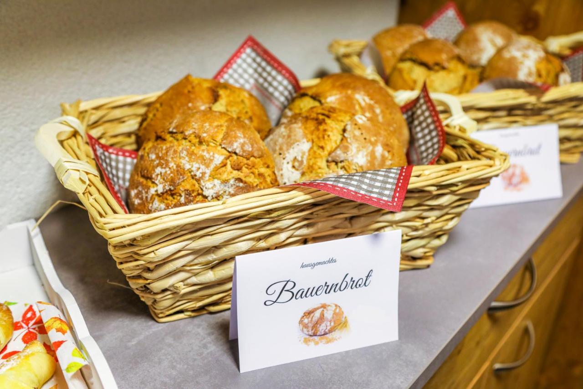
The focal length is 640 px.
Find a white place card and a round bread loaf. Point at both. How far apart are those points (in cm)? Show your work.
White place card: pixel (314, 299), depth ≈ 58.3 cm
Round bread loaf: pixel (199, 163), depth ≈ 61.4 cm
Difference across the image ≈ 16.5 cm
Depth difference = 61.4 − 58.3 = 3.1 cm
Distance = √(difference across the image² + depth difference²) = √(16.5² + 3.1²) = 16.8 cm
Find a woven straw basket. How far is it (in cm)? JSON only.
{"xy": [245, 222], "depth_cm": 56.6}
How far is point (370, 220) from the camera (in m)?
0.63
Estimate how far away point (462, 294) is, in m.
0.69
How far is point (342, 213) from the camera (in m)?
0.61
